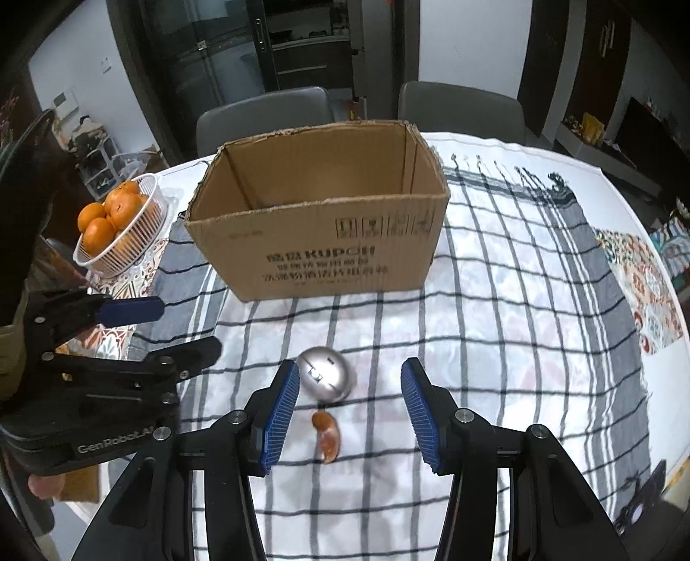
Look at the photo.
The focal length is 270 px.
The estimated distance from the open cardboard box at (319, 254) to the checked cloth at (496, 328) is 0.224 m.
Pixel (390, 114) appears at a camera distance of 1.362 m.
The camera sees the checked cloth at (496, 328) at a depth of 0.287 m.
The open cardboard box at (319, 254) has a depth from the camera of 0.246 m.
